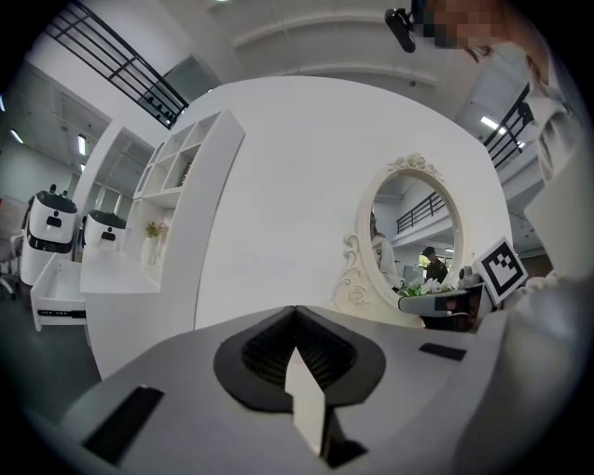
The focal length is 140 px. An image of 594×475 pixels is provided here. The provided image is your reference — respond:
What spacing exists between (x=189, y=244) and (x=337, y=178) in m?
0.819

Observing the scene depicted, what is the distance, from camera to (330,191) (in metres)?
0.622

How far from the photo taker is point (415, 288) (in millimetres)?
429

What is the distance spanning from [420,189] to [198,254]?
3.902ft

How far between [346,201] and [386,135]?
505 millimetres

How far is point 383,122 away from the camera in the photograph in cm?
63.2

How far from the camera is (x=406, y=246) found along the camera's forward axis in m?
0.502

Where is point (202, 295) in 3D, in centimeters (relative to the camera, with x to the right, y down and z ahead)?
(-54.4, 33.8, 69.0)

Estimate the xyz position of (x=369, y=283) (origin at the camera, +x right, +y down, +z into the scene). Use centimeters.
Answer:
(27.3, 17.3, 48.1)

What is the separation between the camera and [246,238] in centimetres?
68.5

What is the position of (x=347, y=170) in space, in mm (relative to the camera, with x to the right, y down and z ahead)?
(243, -322, 622)

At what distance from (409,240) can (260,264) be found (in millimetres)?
669

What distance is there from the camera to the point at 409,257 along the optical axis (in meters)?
0.489

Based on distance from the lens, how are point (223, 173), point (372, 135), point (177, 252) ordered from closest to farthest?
point (177, 252) → point (372, 135) → point (223, 173)

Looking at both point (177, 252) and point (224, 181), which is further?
point (224, 181)

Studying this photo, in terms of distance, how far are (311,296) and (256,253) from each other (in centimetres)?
31.8

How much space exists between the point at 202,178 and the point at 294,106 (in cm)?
84.8

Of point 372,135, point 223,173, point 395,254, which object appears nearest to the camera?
point 395,254

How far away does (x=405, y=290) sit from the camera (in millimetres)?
444

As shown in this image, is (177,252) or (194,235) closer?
(177,252)

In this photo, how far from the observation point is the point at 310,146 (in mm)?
705

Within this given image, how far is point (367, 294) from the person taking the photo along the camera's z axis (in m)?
0.474

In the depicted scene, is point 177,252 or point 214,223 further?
point 214,223
